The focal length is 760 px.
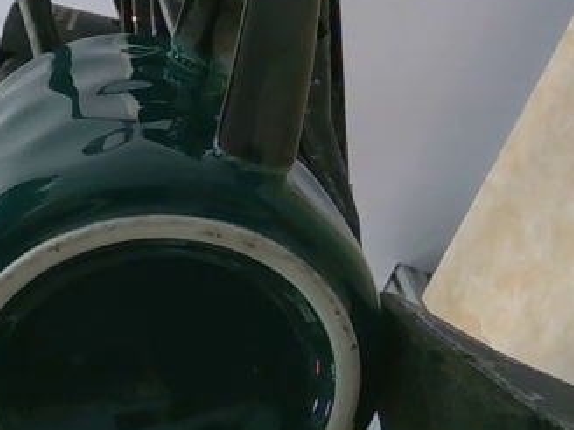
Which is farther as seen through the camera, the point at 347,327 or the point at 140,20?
the point at 140,20

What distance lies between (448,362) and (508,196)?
1.821ft

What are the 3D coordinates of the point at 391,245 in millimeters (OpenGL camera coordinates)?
(100, -30, -784)

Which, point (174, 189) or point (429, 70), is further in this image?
point (429, 70)

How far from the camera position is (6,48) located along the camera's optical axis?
303 millimetres

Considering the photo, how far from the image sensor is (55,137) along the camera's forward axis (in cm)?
11.9

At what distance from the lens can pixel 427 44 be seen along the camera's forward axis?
691 mm

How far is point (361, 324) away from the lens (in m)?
0.12

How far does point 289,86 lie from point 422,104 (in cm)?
61.3

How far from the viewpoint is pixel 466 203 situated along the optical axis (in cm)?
76.9

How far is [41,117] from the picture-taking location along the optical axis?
0.13 meters

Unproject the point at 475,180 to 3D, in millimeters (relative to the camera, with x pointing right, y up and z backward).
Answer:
(175, 33, -758)

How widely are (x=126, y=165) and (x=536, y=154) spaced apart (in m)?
0.56

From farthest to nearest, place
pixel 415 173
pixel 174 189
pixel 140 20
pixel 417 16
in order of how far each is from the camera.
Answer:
1. pixel 415 173
2. pixel 417 16
3. pixel 140 20
4. pixel 174 189

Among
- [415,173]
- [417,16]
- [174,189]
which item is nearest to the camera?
[174,189]

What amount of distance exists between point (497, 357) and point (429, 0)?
0.60 meters

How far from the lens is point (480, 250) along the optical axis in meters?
0.66

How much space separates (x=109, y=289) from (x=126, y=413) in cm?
2.3

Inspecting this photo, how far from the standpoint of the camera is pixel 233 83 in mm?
119

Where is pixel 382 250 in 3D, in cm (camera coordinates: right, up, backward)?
(9.2, -3.6, -78.7)

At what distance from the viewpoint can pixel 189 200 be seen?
10.8cm

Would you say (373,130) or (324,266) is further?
(373,130)

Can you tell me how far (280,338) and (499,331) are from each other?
1.673 feet
